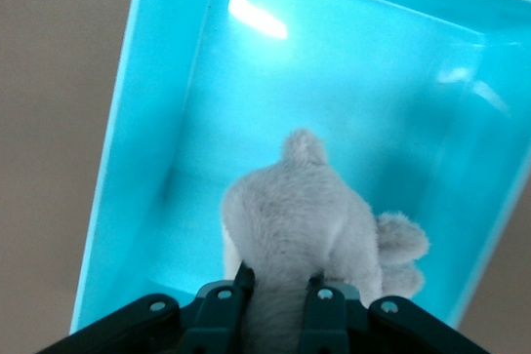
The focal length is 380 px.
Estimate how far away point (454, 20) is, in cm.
28.9
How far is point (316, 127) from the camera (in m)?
0.319
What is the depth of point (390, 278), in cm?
19.7
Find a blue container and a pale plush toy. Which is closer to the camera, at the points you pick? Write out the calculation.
Blue container: pixel (275, 21), depth ≈ 30.0 cm
Pale plush toy: pixel (295, 221), depth ≈ 15.0 cm
Compare the depths: 15.0 < 30.0
Closer to the camera: pale plush toy
